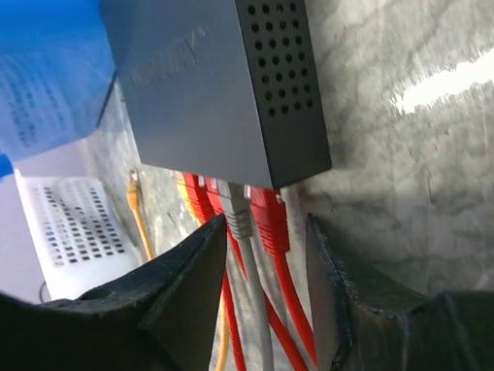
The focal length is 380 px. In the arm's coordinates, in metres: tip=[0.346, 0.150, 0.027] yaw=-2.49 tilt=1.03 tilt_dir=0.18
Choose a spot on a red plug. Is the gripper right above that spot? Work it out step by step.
Red plug: at (271, 224)
Going straight down, the gripper lands at: (269, 224)
Gap right in the image: about 0.001 m
Gap up in the image: about 0.001 m
Image right, in the arm's axes = (cos(yaw), sin(yaw)) = (cos(-2.49), sin(-2.49)) = (-0.795, -0.606)
Image up, in the arm's axes = (-sin(yaw), cos(yaw)) = (0.606, -0.795)
Move = gap right * image right + gap up * image up = 0.001 * (-0.795, -0.606) + 0.001 * (0.606, -0.795) = (0.000, -0.001) m
New position = tip + move = (0.346, 0.150) + (0.000, -0.001) = (0.346, 0.149) m
Distance to move = sqrt(0.000^2 + (-0.001)^2) = 0.001 m
Lined up (within 0.02 m)? 0.001 < 0.02, so yes
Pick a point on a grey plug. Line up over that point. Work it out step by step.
Grey plug: at (241, 224)
Going straight down, the gripper lands at: (269, 224)
Gap right in the image: about -0.025 m
Gap up in the image: about -0.015 m
Image right, in the arm's axes = (cos(yaw), sin(yaw)) = (cos(-2.49), sin(-2.49)) = (-0.795, -0.606)
Image up, in the arm's axes = (-sin(yaw), cos(yaw)) = (0.606, -0.795)
Move = gap right * image right + gap up * image up = -0.025 * (-0.795, -0.606) + (-0.015) * (0.606, -0.795) = (0.011, 0.027) m
New position = tip + move = (0.346, 0.150) + (0.011, 0.027) = (0.357, 0.177) m
Distance to move = sqrt(0.011^2 + 0.027^2) = 0.029 m
Already lined up (within 0.02 m)? 0.029 >= 0.02, so no
